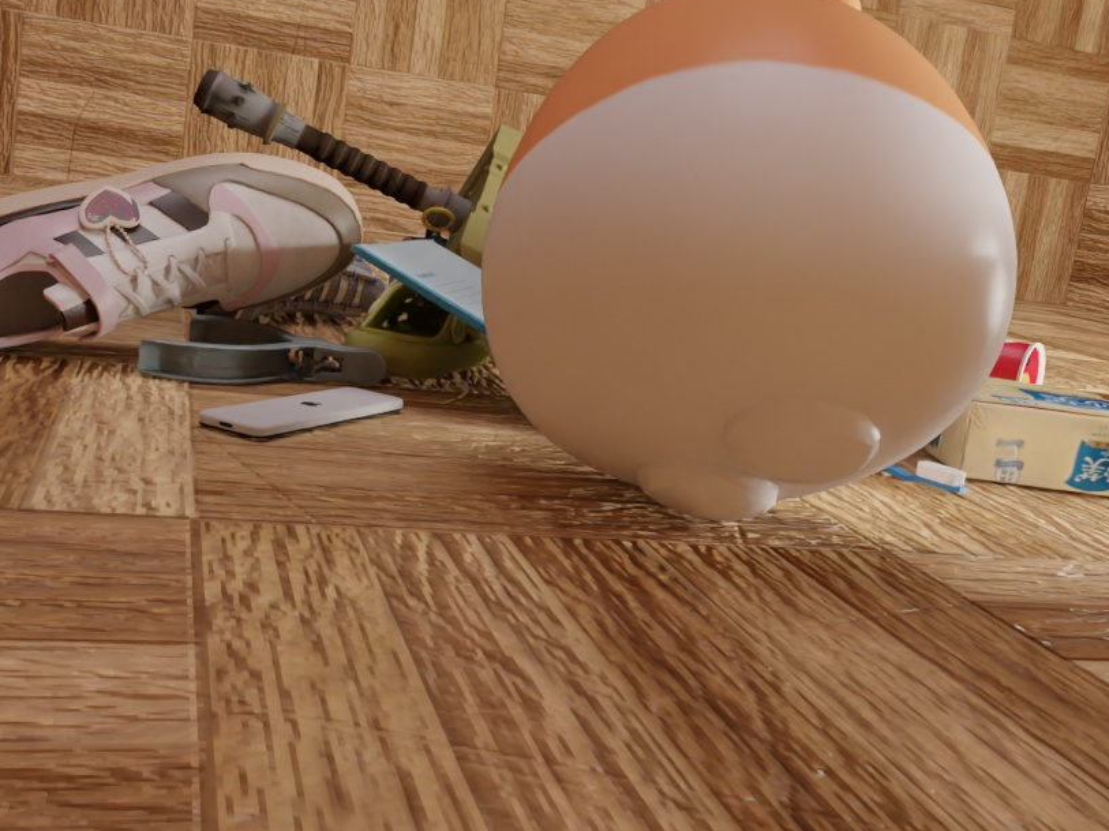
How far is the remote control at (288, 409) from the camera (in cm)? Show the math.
Opposite edges: (211, 427), (395, 396)
Physical size parallel to the image plane ≈ 11.0 cm
Size in pixels = √((395 - 211)² + (427 - 396)²) = 187 px
Focal length ≈ 1250 px
Distance from the camera = focal length × physical size / size in pixels = 1250 × 11.0 / 187 = 73.5 cm
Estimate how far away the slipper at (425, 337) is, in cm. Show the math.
Opposite edges: (385, 290), (483, 363)
Physical size parallel to the image plane ≈ 9.4 cm
Size in pixels = √((483 - 385)² + (363 - 290)²) = 122 px
Distance from the camera = focal length × physical size / size in pixels = 1250 × 9.4 / 122 = 96.3 cm
